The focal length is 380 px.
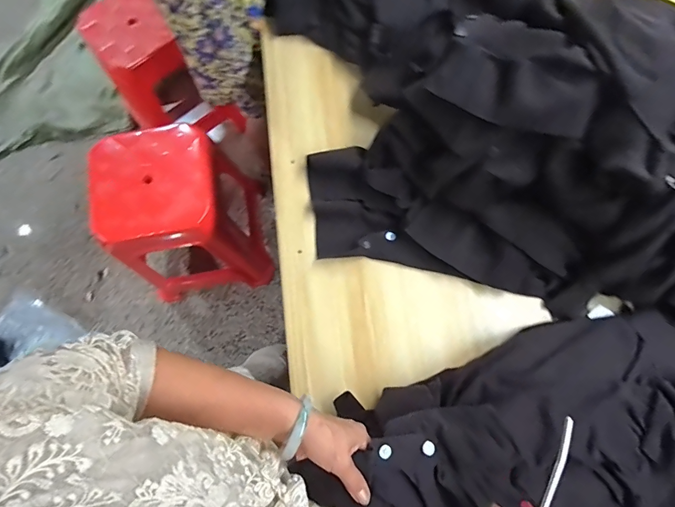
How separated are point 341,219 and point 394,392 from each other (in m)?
0.307

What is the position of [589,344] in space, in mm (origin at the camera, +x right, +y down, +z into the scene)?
(361, 130, 553)

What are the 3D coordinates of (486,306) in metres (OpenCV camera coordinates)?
(0.257, 0.091, 0.663)

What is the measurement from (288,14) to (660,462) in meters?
0.960

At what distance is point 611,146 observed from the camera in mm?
481

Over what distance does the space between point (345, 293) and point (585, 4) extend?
1.693ft

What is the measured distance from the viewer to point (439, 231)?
0.653 m

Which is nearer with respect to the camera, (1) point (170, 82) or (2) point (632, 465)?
(2) point (632, 465)

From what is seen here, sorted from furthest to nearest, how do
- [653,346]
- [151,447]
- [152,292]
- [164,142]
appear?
[152,292] → [164,142] → [653,346] → [151,447]

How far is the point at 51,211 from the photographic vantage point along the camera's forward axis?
1499 mm

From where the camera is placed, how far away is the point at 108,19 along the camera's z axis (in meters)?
1.121

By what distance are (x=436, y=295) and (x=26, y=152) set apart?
5.768 feet

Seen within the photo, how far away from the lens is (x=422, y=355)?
2.064 ft

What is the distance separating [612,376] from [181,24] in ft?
3.166

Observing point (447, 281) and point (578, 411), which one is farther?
point (447, 281)

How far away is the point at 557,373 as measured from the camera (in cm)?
52.4

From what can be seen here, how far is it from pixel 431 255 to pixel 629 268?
283 millimetres

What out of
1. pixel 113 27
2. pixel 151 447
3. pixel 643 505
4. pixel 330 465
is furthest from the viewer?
pixel 113 27

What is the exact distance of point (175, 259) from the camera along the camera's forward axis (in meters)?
1.430

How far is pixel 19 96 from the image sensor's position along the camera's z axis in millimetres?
1592

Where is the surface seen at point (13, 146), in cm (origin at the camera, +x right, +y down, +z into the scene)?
(-131.7, -43.3, 154.6)

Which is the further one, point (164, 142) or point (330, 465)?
point (164, 142)

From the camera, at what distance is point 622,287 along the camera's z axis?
593mm
